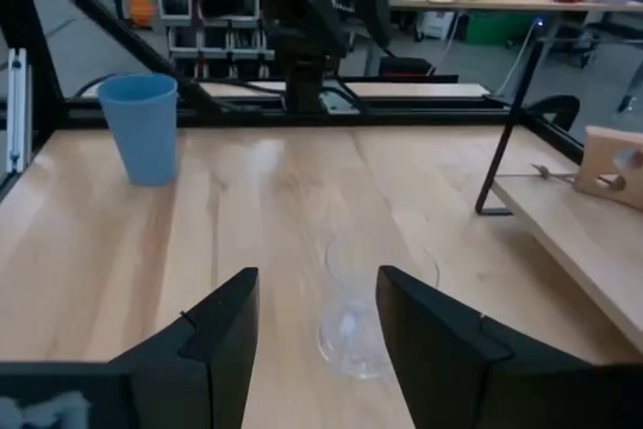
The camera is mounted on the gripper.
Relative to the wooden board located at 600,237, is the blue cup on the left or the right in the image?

left

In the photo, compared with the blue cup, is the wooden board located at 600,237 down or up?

down

